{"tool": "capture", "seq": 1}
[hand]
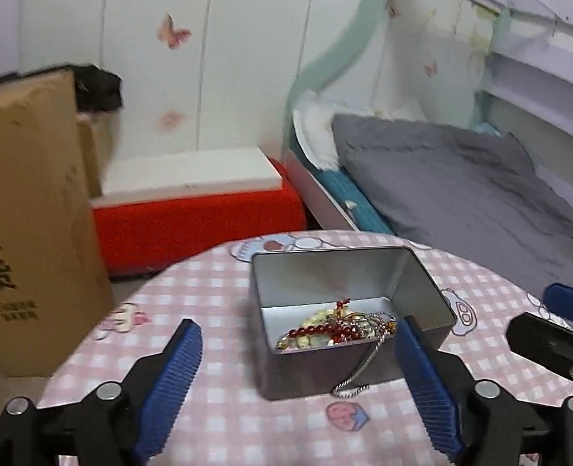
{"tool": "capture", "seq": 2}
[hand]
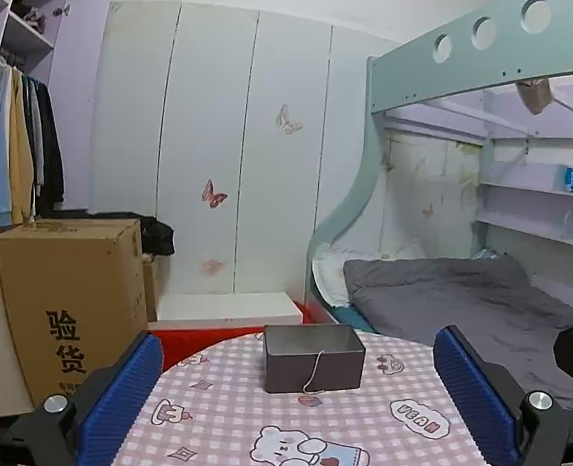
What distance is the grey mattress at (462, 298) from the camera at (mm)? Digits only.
1339
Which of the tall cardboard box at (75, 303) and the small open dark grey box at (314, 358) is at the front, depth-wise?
small open dark grey box
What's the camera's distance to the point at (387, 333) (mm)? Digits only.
1158
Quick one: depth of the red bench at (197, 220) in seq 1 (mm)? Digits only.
1136
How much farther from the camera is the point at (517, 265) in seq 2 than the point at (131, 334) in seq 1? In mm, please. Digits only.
1399
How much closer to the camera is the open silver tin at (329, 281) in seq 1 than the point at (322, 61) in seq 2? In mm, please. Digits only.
1309
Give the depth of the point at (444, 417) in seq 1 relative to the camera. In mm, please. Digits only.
69
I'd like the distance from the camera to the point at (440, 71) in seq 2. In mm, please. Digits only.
1097
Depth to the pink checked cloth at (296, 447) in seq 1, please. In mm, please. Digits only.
201
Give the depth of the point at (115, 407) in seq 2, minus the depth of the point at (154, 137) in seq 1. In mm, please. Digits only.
-1193
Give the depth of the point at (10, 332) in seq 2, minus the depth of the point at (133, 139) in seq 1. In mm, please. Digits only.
-440
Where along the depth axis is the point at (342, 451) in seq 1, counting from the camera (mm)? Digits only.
200
